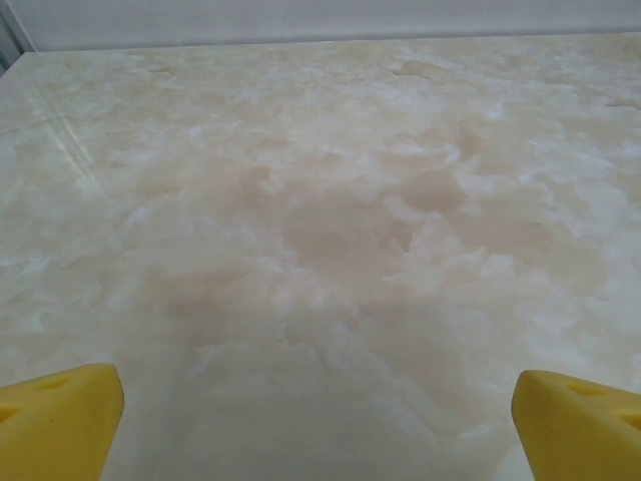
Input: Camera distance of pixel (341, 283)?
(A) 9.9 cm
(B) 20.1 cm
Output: (B)
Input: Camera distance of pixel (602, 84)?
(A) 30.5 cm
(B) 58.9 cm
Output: (A)
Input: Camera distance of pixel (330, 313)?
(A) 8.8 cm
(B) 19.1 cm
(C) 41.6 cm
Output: (B)
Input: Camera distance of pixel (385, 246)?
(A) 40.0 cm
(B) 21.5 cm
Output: (B)
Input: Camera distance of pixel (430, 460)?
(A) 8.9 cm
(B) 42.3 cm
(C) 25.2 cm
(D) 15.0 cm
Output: (D)
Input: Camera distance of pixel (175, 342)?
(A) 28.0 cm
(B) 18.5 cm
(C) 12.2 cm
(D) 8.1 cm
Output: (B)
